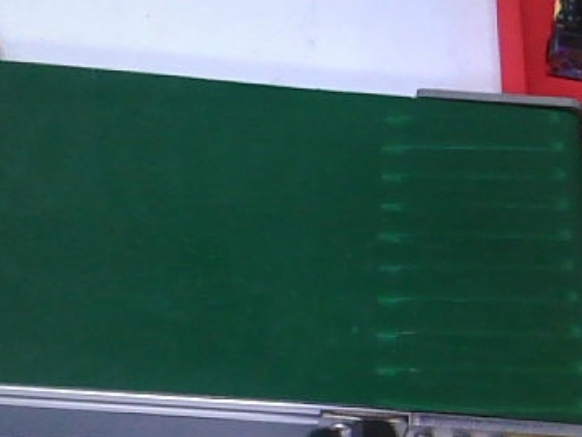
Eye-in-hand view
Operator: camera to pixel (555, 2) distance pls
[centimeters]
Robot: 44.4
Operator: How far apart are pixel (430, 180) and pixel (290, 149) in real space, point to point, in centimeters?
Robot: 6.3
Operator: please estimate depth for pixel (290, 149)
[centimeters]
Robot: 35.4
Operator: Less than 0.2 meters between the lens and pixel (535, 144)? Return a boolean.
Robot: false
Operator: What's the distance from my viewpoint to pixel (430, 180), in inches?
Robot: 13.6
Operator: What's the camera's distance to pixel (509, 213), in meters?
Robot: 0.338
